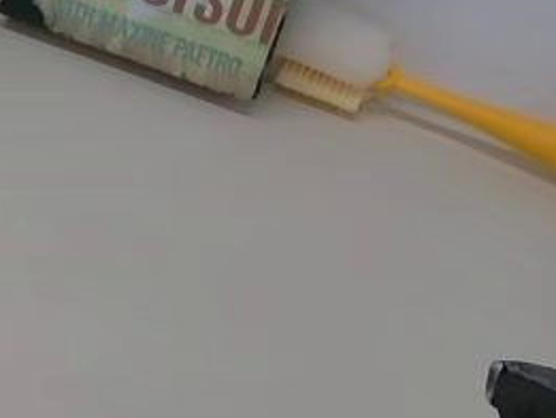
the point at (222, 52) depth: 52.0 centimeters
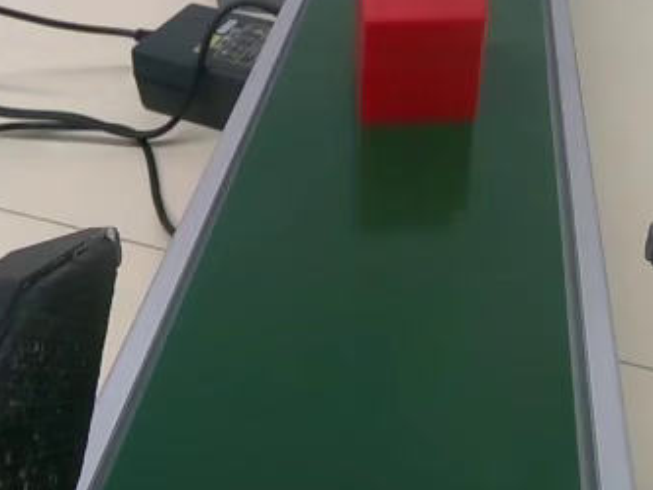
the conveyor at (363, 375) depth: 15.2 centimeters
